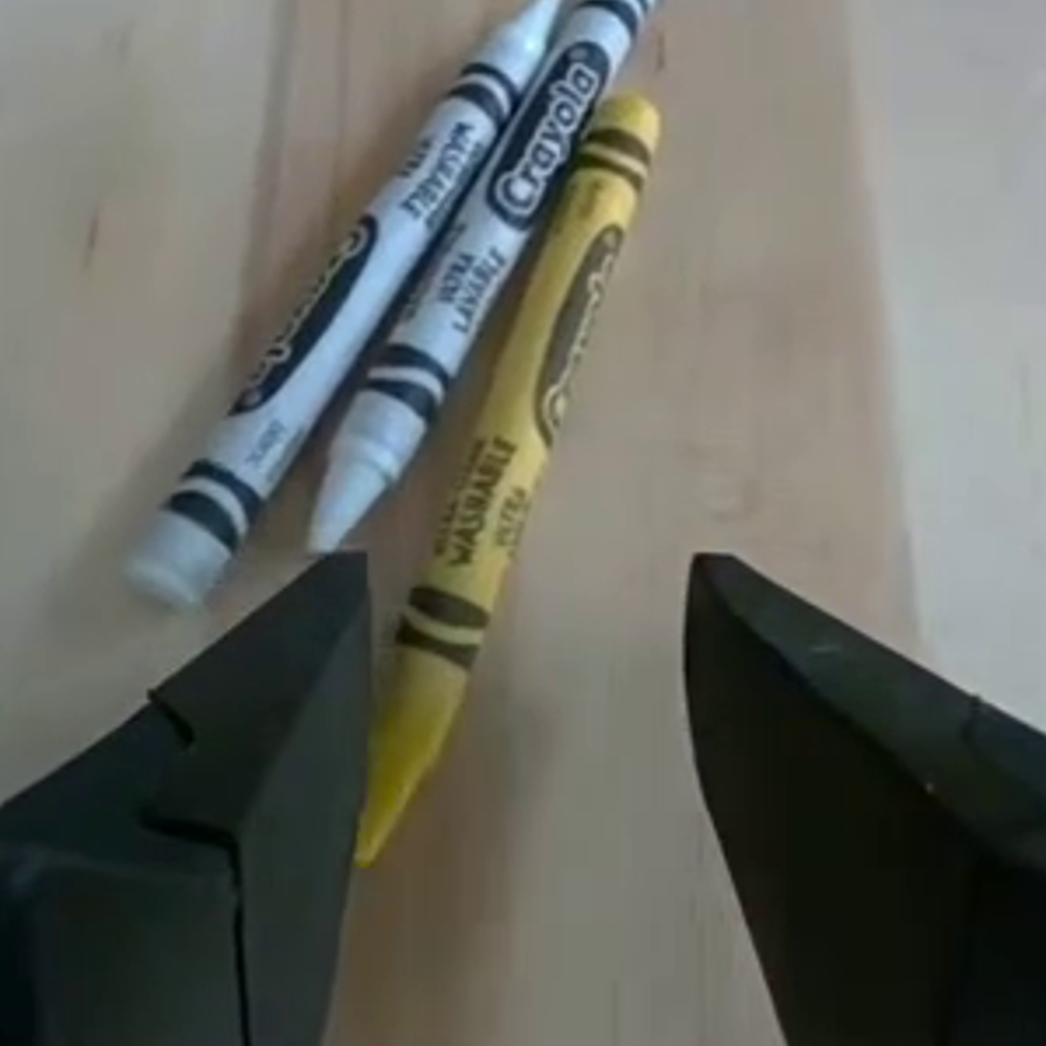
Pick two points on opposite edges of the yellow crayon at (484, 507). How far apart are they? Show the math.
True size ≈ 9.4 cm
Opposite edges: (359, 866), (630, 93)
Size in pixels = √((630 − 359)² + (866 − 93)²) = 819 px
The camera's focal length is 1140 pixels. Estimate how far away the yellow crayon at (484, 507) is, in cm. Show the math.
Distance from the camera = focal length × true size ÷ size in pixels = 1140 × 9.4 ÷ 819 = 13.1 cm
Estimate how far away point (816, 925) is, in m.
0.079
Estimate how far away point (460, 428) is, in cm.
12.7
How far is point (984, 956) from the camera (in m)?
0.060
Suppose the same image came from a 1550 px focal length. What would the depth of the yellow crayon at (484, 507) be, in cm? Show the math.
Distance from the camera = focal length × true size ÷ size in pixels = 1550 × 9.4 ÷ 819 = 17.8 cm
